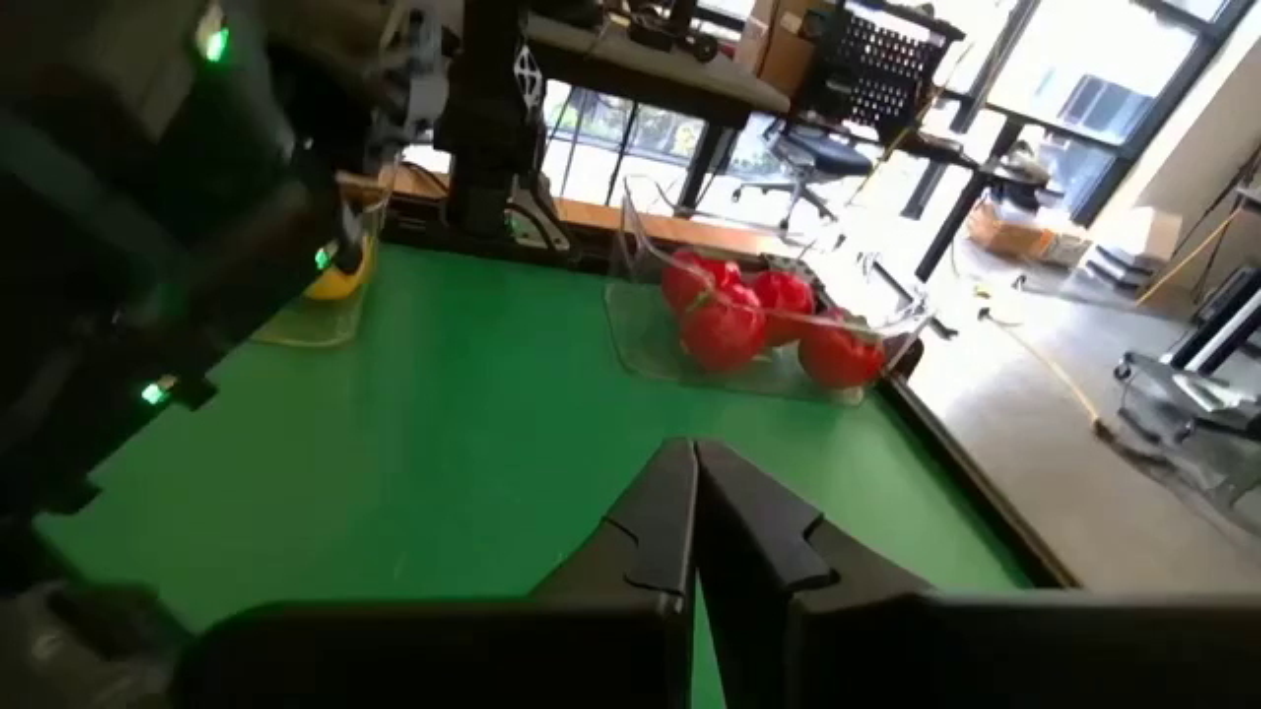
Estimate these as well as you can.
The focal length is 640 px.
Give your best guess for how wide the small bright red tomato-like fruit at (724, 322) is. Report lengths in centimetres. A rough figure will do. Approximately 7 cm.
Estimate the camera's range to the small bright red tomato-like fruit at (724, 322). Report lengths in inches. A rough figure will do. 19 in, roughly.
